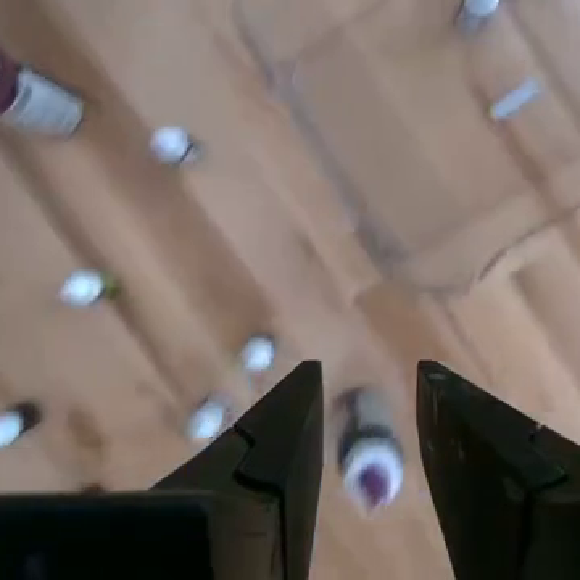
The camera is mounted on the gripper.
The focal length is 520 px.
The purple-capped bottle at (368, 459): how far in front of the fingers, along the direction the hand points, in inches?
about 4.3 in
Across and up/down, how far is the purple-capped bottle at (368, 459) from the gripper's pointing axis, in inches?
0.5 in right / 4.2 in down
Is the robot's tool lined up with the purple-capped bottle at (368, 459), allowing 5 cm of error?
no
